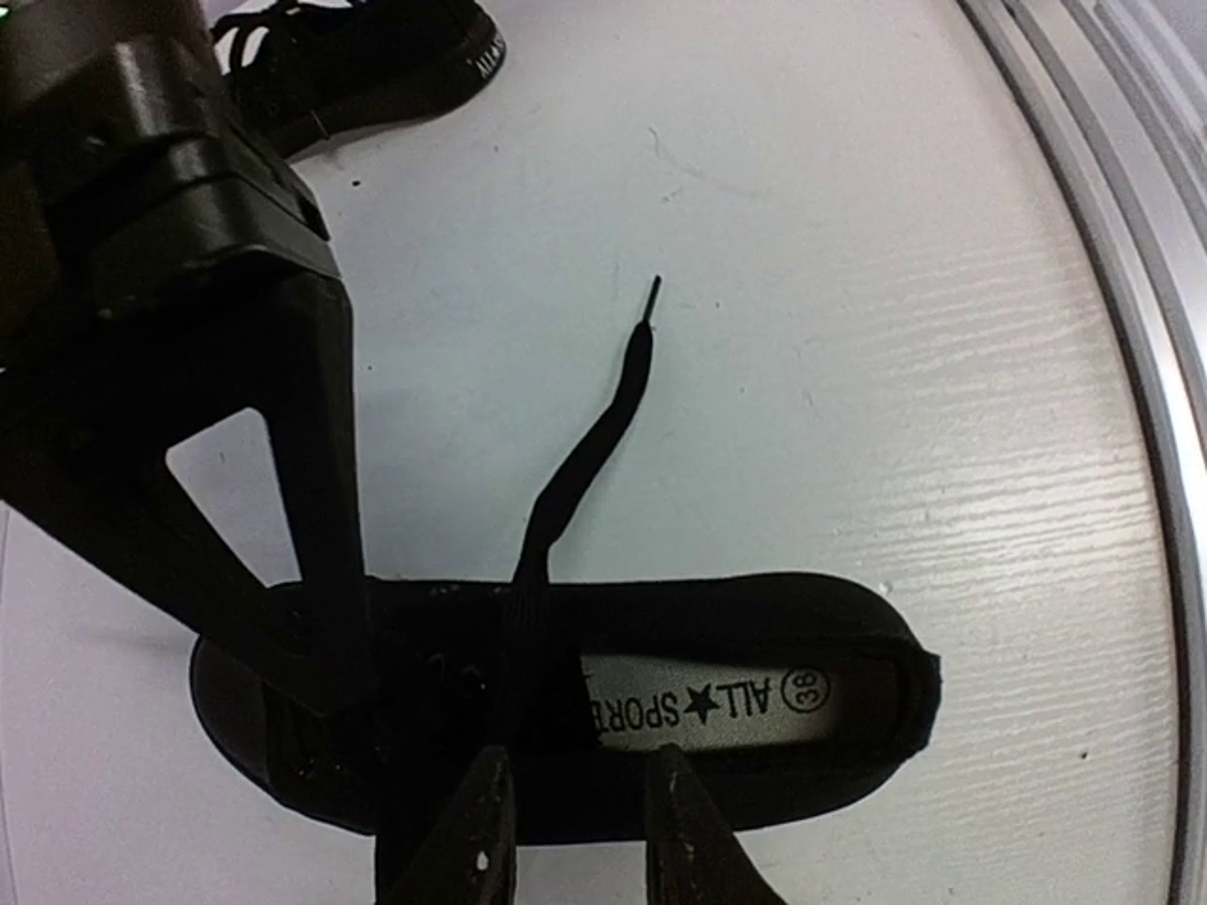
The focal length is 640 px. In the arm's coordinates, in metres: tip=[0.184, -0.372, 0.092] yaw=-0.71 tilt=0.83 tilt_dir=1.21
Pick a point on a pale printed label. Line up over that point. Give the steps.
Pale printed label: pixel (696, 704)
Spot straight below the gripper: (688, 717)
Offset right in the picture ≈ 0.002 m
Offset up in the picture ≈ 0.004 m
Picture right, in the arm's axes = (cos(yaw), sin(yaw)) = (cos(-0.71), sin(-0.71)) = (0.758, -0.652)
Picture up, in the arm's axes = (-sin(yaw), cos(yaw)) = (0.652, 0.758)
Move = offset right × picture right + offset up × picture up = 0.002 × (0.758, -0.652) + 0.004 × (0.652, 0.758) = (0.004, 0.002) m
Goal = tip + move = (0.184, -0.372) + (0.004, 0.002) = (0.188, -0.370) m
Distance to move = √(0.004² + 0.002²) = 0.004 m
Lined up before moving (within 0.02 m)? 0.004 < 0.02, so yes
